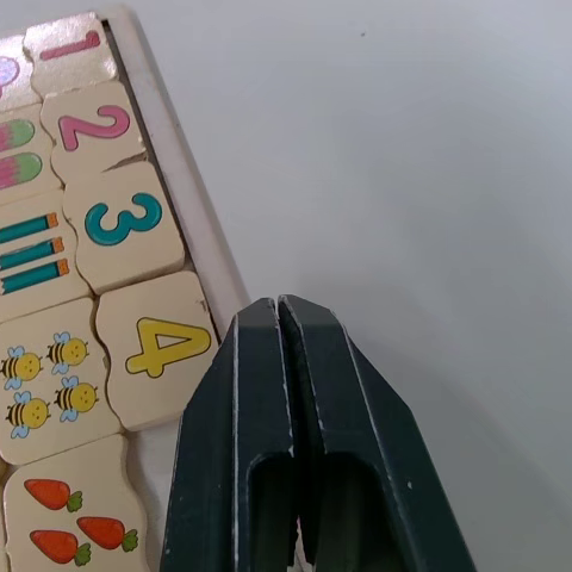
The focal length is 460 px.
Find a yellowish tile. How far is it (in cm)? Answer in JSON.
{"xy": [153, 324], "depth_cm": 11.4}
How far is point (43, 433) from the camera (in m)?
0.104
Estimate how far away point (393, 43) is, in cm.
15.7
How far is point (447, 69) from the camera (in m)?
0.151
